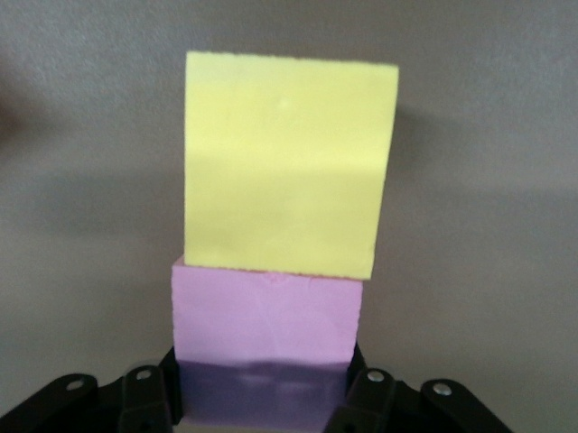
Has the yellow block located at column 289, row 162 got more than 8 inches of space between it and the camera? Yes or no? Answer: no
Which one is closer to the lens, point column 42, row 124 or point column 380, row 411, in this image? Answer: point column 380, row 411
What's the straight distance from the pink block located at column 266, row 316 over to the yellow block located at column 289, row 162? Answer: 1.9 inches
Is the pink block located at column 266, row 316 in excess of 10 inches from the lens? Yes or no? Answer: no
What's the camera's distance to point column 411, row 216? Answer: 6.4 inches
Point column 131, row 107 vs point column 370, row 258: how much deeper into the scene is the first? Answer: 1.9 inches
